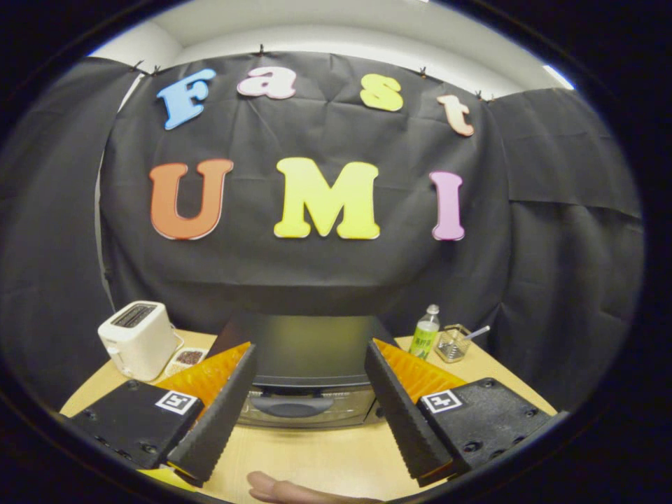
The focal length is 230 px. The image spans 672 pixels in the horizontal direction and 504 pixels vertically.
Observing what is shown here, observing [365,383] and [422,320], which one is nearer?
[365,383]

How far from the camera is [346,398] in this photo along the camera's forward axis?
0.827 feet

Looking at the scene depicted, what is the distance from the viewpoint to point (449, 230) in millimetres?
767

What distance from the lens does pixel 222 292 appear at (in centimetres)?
63.7

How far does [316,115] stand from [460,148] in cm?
65.0

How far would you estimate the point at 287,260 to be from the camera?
68.3cm

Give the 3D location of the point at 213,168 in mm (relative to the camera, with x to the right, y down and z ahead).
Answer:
(-395, -321, 612)

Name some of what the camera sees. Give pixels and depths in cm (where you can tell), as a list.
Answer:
- white pop-up toaster [138, 339]: 29.8 cm
- toaster oven [304, 375]: 27.0 cm
- green bottle [425, 334]: 49.8 cm
- small clear container [453, 343]
- wooden table [308, 454]

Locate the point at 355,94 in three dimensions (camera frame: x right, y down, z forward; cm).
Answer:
(10.5, -74.5, 69.9)

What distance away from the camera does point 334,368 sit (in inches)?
11.51

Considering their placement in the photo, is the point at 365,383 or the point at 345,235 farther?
the point at 345,235

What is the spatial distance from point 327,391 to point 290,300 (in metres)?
0.461

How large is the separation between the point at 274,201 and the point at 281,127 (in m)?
0.325

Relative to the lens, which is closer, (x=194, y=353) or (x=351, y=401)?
(x=351, y=401)

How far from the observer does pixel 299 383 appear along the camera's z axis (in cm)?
25.0

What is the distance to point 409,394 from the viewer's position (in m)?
0.076

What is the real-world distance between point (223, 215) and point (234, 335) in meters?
0.450

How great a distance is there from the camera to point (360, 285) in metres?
0.726
